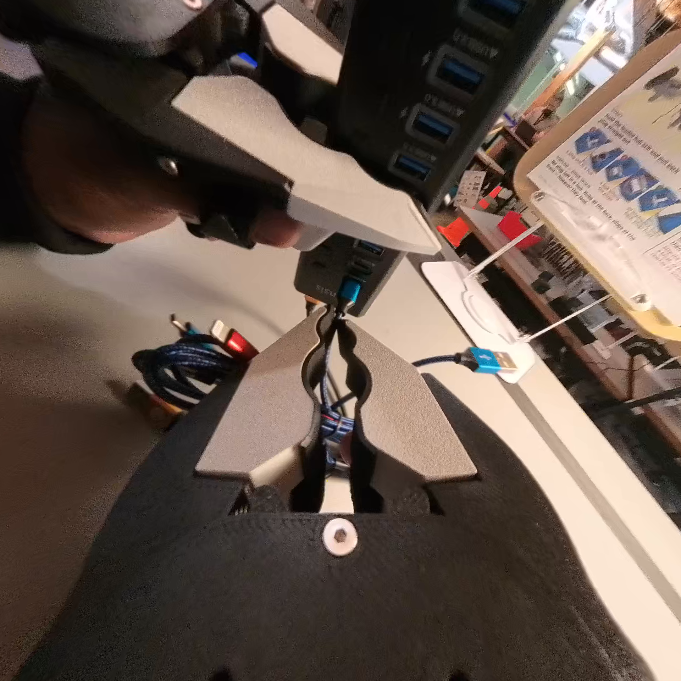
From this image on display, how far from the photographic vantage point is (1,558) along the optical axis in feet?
0.365

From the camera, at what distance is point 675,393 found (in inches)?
44.46

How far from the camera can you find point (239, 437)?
2.86 inches

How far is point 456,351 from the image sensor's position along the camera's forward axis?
1.238ft

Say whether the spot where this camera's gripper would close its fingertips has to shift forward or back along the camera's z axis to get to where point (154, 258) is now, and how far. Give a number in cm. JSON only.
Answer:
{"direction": "forward", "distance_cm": 6.4}

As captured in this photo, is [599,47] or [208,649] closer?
[208,649]

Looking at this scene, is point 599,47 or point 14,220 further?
point 599,47

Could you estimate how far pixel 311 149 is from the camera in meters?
0.097

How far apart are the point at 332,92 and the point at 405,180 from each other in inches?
1.89

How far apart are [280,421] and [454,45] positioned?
106 millimetres

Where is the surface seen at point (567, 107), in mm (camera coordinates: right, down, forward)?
(3861, -3964, 4864)

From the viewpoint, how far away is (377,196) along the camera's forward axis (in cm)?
10.3

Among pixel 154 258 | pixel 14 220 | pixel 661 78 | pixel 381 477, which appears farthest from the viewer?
pixel 661 78

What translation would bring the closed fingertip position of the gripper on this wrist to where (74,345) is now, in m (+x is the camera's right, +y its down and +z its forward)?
(-0.148, 0.017, 0.007)

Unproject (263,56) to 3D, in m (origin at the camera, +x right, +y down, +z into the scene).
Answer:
(-0.029, -0.106, 0.107)

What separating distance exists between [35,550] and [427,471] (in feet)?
0.534

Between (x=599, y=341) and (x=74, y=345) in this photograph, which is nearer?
(x=74, y=345)

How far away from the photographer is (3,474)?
0.123 meters

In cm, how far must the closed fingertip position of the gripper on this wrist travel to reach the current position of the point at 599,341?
182.7

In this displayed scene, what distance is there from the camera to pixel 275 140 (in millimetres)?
93

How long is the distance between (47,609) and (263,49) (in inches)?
8.95

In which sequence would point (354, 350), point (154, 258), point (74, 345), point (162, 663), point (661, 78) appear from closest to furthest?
point (162, 663) < point (354, 350) < point (74, 345) < point (154, 258) < point (661, 78)

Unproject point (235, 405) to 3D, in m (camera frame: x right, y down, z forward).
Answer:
(-0.030, 0.019, 0.082)

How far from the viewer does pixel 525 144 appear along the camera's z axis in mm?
4536

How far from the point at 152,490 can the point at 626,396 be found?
179.1 centimetres

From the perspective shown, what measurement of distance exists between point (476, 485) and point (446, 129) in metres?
0.100

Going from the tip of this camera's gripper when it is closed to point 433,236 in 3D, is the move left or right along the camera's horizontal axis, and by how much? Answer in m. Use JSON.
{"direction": "right", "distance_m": 0.039}
